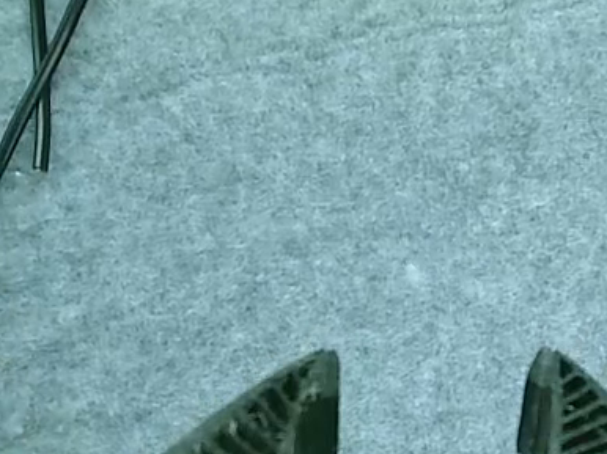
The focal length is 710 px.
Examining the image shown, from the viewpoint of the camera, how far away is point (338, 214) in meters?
0.296

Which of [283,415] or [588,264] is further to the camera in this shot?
[588,264]

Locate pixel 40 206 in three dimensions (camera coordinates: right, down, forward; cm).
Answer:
(-10.0, -0.8, 28.8)

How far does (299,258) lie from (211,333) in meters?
0.046

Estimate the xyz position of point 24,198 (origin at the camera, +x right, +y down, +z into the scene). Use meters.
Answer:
(-0.106, -0.011, 0.288)

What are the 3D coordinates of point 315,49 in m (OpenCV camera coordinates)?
(0.005, -0.075, 0.303)

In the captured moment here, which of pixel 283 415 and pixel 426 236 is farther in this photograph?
pixel 426 236

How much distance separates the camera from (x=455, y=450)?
28.8 centimetres

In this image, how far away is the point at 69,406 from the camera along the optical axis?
0.925ft

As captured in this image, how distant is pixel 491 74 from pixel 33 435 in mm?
236

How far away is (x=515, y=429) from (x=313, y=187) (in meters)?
0.133

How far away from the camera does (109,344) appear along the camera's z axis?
0.285 meters

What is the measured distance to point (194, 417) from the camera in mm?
284

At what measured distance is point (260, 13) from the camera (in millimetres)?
303

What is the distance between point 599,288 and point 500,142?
7.8 cm

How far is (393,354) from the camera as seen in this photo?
0.291m

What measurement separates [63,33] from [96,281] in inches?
3.82

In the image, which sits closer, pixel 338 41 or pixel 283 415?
pixel 283 415

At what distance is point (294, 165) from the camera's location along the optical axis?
0.297 metres

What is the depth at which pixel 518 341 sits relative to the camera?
0.969ft

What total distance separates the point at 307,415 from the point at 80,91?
0.711 feet
